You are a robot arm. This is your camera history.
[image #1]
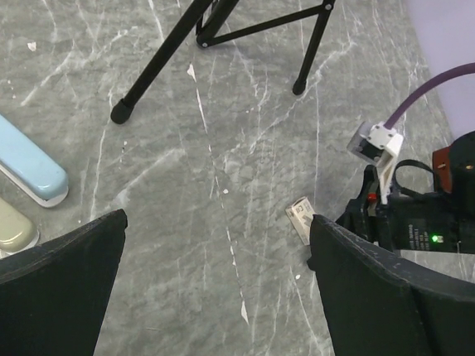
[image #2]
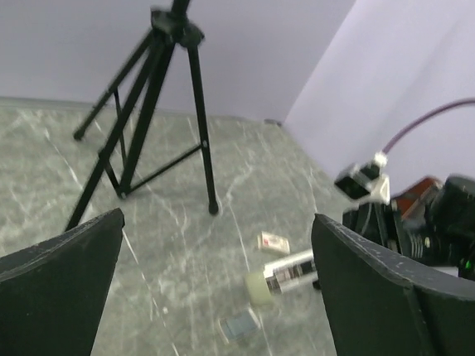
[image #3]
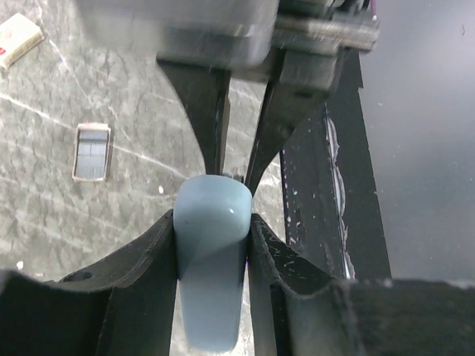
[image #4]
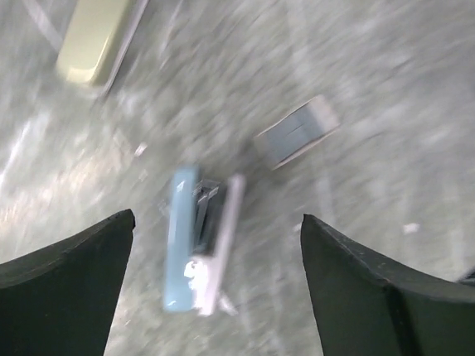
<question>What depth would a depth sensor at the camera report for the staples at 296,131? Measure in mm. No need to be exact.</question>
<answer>262</answer>
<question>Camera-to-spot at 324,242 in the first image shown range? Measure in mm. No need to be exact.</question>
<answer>124</answer>
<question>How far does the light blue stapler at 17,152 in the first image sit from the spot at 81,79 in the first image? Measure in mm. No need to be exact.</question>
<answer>124</answer>
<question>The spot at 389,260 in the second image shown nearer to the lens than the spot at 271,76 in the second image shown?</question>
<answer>yes</answer>
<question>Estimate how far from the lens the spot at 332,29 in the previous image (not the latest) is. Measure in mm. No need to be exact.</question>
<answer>110</answer>
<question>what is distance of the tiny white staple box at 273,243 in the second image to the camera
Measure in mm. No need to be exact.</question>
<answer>573</answer>
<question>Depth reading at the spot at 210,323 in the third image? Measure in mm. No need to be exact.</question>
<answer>139</answer>
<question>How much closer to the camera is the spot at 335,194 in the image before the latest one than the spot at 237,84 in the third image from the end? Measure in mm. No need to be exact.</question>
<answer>488</answer>
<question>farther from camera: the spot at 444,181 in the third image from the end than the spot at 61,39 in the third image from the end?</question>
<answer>yes</answer>
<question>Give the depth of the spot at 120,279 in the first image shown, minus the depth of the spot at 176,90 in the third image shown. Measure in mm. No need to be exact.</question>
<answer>176</answer>
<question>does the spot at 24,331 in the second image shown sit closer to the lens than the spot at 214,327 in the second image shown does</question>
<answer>yes</answer>
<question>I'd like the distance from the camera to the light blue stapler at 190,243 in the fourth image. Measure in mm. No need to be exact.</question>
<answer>226</answer>
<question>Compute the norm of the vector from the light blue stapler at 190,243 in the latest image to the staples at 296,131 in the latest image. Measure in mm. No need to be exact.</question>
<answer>122</answer>
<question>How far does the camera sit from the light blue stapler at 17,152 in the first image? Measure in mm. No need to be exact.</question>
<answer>255</answer>
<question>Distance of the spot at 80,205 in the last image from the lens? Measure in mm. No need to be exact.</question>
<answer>236</answer>
